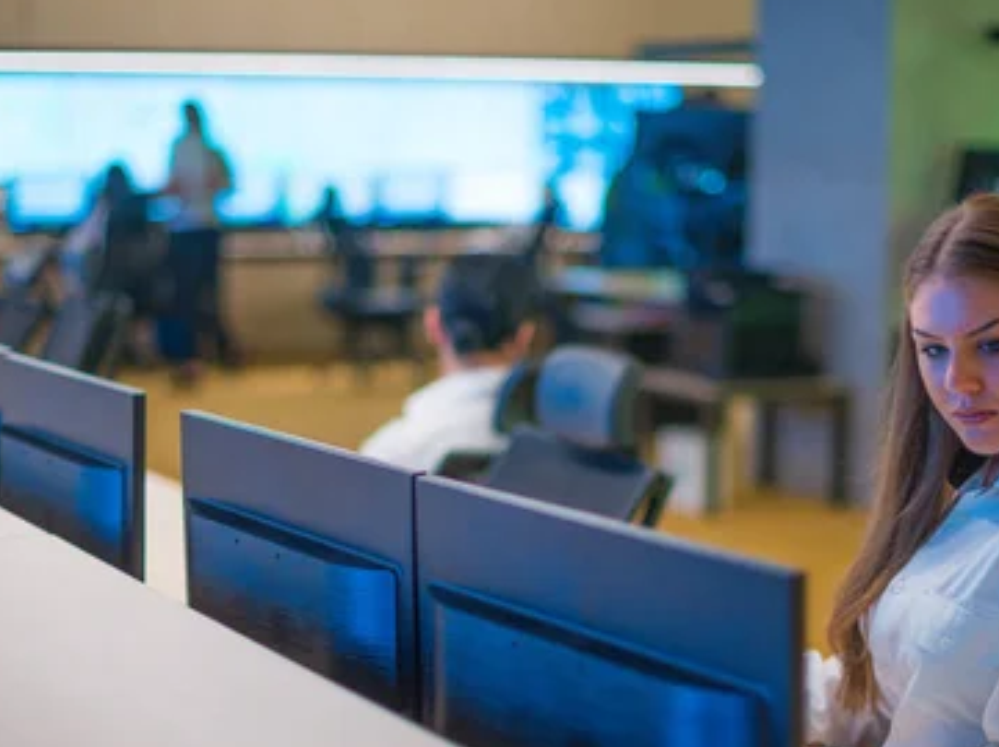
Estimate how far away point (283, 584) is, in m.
1.828
